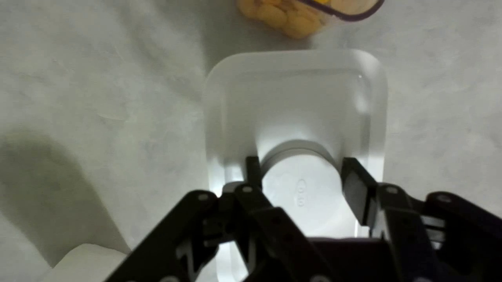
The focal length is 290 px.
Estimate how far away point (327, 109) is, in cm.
17.3
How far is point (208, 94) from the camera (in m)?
0.165
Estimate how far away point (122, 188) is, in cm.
36.2
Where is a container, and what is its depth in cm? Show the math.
Position in the image: (295, 102)
Opposite edges: (206, 143), (384, 143)
Apparent size = 384 - 206 = 178 px
Physical size: about 10.8 cm
Distance = focal length * physical size / apparent size = 290 * 10.8 / 178 = 17.6 cm
